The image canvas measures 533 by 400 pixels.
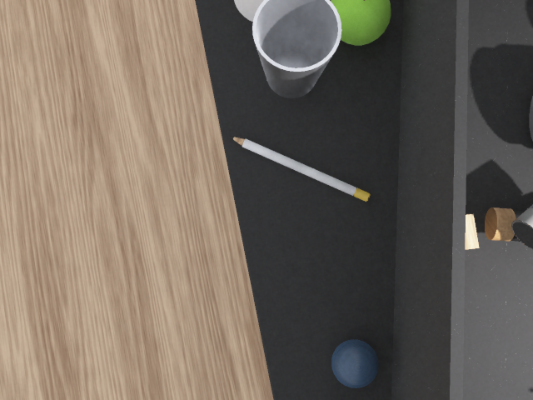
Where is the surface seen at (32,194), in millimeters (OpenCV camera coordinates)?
(-593, -14, 1424)

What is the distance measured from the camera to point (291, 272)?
1.797 ft

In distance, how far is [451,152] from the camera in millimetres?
394

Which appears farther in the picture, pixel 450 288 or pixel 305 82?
pixel 305 82

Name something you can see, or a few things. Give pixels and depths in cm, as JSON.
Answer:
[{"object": "pen", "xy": [302, 168], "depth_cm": 55.2}]

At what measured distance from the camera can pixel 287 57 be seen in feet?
1.875

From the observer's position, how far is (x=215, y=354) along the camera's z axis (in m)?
1.372

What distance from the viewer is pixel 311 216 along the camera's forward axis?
55.5 centimetres

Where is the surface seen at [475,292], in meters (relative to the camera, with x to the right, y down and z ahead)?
(0.201, 0.089, 0.542)

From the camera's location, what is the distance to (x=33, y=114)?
1450 mm

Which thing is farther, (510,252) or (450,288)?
(510,252)

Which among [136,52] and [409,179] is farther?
[136,52]

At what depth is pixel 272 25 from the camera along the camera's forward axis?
0.511 metres

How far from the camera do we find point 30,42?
4.840 feet

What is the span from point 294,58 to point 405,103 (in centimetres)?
12.1

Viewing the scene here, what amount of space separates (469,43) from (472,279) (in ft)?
0.781

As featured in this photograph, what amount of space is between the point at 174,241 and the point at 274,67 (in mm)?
993

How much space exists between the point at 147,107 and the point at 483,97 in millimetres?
1038
